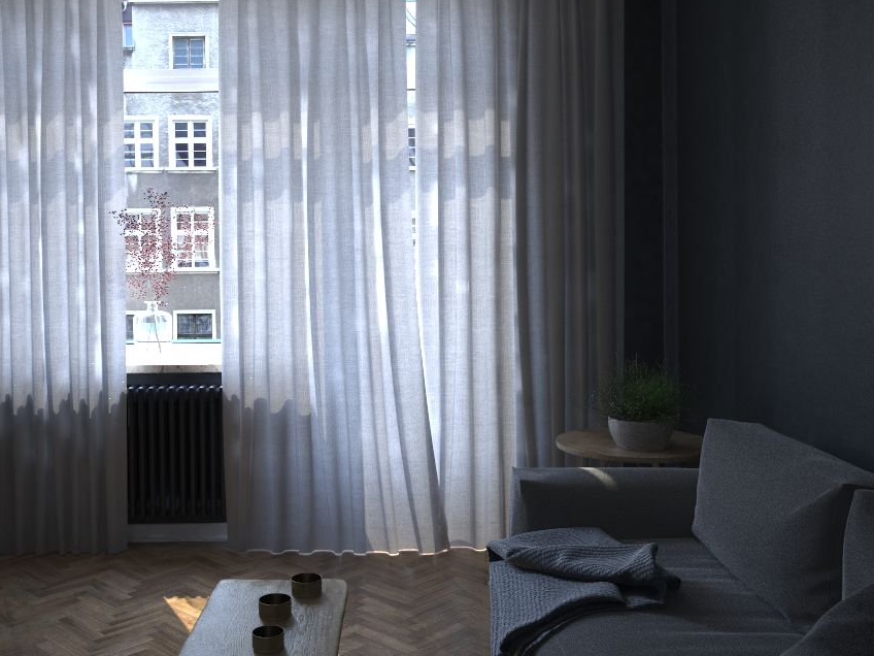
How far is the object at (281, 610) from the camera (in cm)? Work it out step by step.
Endpoints: (313, 572), (256, 652)
Actual size ~ 21.1 cm
Apparent size = sqrt((313 - 256)**2 + (652 - 572)**2) = 98 px
Focal length ~ 910 px
Distance = focal length * actual size / apparent size = 910 * 21.1 / 98 = 195.9 cm
